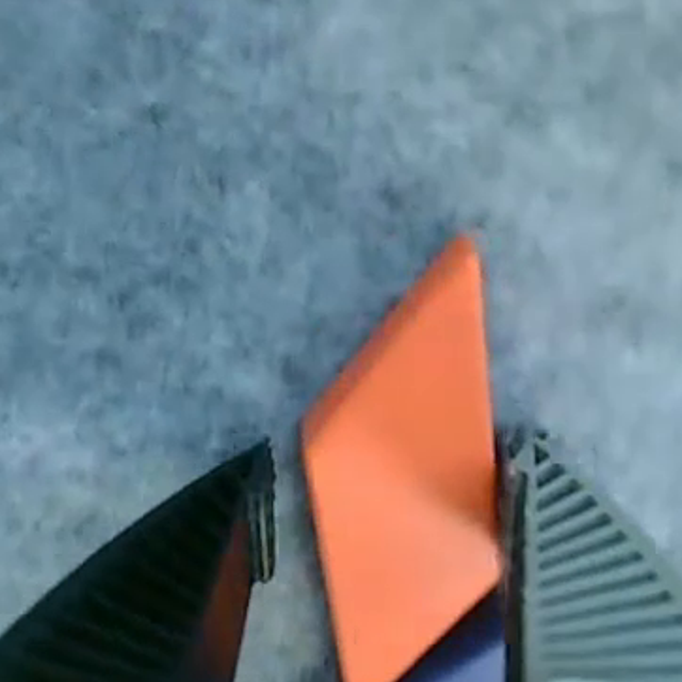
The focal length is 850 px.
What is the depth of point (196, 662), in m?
0.090
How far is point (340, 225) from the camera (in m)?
0.106
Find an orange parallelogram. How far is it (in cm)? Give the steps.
Location: (396, 438)
Endpoints: (310, 484), (494, 470)
Apparent size = √((494 - 310)² + (484 - 470)²) = 185 px
Physical size ≈ 2.4 cm
Distance = focal length · physical size / apparent size = 850 · 2.4 / 185 = 11.0 cm
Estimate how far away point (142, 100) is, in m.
0.102
